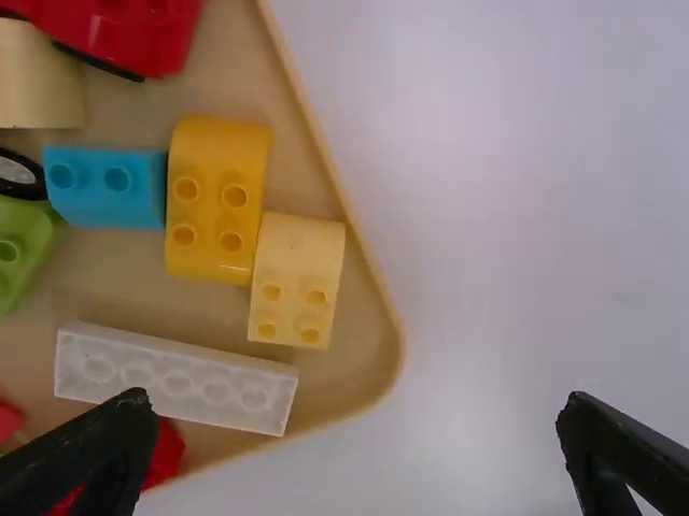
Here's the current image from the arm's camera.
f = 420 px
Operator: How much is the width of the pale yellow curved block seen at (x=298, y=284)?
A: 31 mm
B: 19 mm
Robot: A: 31 mm
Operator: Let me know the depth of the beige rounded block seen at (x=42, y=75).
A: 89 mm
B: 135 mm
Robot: B: 135 mm
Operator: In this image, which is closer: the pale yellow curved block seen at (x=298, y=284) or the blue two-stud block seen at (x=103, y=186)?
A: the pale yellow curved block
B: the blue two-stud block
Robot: B: the blue two-stud block
